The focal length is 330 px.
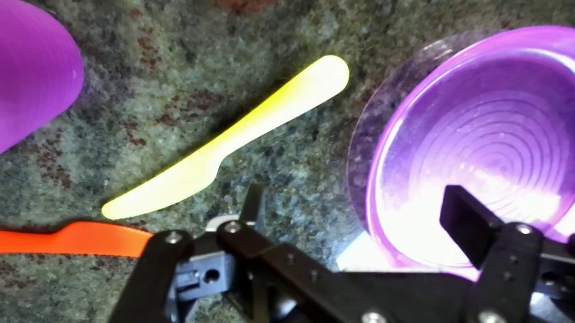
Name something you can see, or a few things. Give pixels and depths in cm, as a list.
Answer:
- tabletop (296,188): 21.7 cm
- green knife (222,148): 19.9 cm
- handle (287,105): 19.2 cm
- plate (484,121): 21.1 cm

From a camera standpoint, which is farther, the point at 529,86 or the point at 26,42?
the point at 529,86

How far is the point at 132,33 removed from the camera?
17.5 centimetres

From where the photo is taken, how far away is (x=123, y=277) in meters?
0.23

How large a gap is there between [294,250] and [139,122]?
0.459 feet

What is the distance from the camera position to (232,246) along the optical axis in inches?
4.16

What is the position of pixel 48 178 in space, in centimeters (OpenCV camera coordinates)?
(-14.4, 0.9, 19.7)

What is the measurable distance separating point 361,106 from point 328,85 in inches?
1.05

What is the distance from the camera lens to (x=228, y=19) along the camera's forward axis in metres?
0.18

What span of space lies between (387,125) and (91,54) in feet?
0.56

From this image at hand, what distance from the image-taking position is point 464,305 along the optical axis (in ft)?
0.24

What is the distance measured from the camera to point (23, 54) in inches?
4.69

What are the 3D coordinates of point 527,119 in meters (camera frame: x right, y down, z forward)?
(0.154, -0.028, 0.214)

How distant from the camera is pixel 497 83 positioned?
0.20m

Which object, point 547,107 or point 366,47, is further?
point 547,107

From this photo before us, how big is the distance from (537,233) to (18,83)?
187 millimetres

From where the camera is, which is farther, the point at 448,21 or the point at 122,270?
the point at 122,270

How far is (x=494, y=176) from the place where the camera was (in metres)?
0.23
